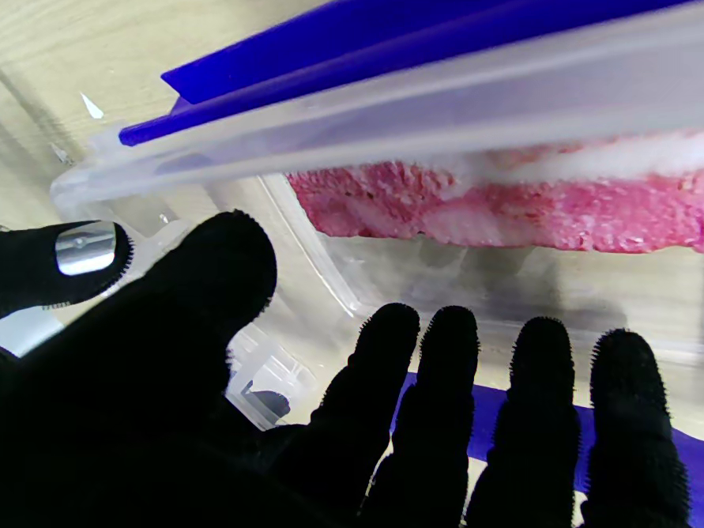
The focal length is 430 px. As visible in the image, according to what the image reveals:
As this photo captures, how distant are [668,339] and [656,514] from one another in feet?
0.243

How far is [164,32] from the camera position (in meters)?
0.158

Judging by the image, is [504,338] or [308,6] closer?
[308,6]

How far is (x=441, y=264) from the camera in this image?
0.167 m

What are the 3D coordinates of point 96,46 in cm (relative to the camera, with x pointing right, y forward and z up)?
(-10.7, 18.2, 9.1)

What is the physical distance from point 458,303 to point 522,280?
3.1cm

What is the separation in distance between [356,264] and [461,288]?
0.048 meters

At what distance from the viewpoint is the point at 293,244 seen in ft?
0.680

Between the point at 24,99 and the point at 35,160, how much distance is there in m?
0.059

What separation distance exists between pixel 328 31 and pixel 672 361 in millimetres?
152

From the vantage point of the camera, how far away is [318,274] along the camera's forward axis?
0.214 m

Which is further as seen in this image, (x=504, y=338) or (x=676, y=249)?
(x=504, y=338)

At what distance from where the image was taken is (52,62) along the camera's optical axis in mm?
206

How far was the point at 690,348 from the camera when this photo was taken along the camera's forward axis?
137 millimetres

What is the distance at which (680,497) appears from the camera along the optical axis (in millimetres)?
88

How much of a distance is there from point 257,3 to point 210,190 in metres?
0.099

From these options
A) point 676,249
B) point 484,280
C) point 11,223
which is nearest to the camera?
point 676,249

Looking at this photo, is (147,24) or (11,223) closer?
(147,24)

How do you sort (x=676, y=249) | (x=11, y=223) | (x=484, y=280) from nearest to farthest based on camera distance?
(x=676, y=249) < (x=484, y=280) < (x=11, y=223)

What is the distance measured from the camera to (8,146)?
29.5cm

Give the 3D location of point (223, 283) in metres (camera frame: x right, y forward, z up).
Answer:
(-0.021, 0.072, -0.003)

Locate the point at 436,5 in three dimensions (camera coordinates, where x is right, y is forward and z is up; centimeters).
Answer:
(2.0, 9.9, 6.0)

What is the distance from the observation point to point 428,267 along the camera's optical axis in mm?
171
